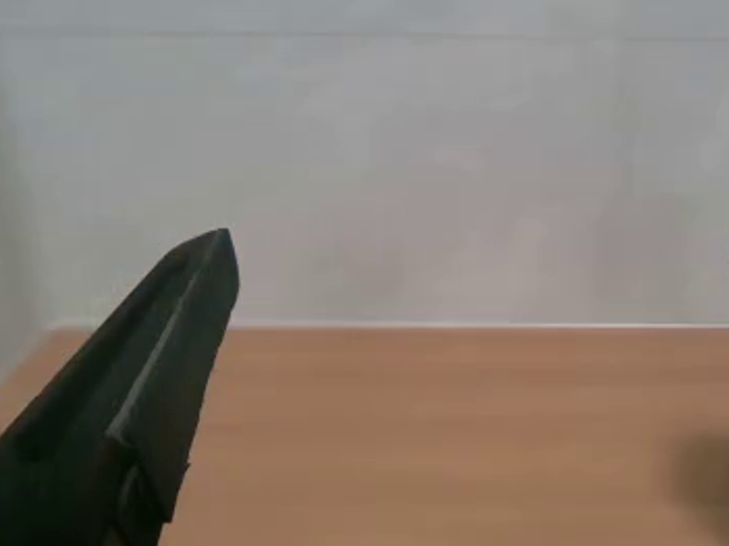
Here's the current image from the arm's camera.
How far is the spot at (354, 434) away from the spot at (127, 250)? Report lengths in mm. -> Roughly 423 millimetres in a straight line.
how far away is the spot at (354, 5) from the camera in this shot
Report lengths in mm. -> Roughly 799 millimetres.
Can you tell how far the spot at (572, 106) is from the camera? Report lengths in mm. -> 831 millimetres from the camera.
